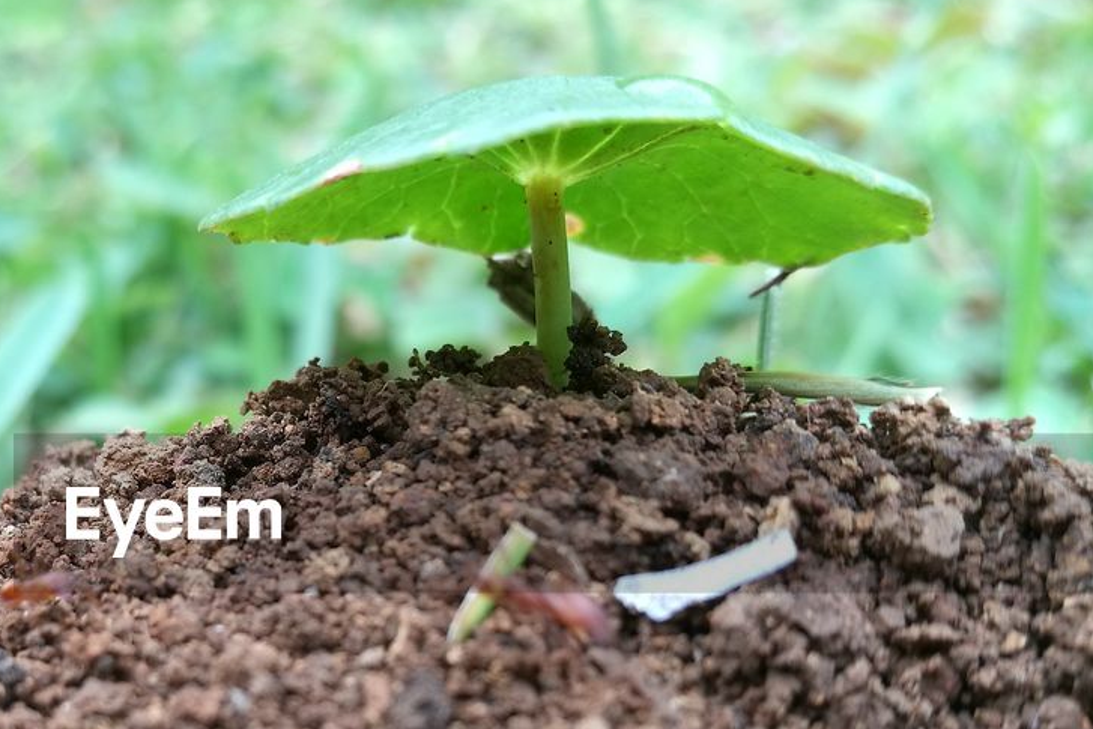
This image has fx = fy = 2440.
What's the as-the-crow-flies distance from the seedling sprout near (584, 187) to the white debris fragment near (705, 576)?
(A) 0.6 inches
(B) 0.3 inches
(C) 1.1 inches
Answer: C
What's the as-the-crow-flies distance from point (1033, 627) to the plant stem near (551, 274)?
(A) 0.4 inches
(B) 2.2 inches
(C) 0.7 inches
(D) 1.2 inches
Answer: D
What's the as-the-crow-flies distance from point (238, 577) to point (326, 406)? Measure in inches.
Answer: 0.6 inches
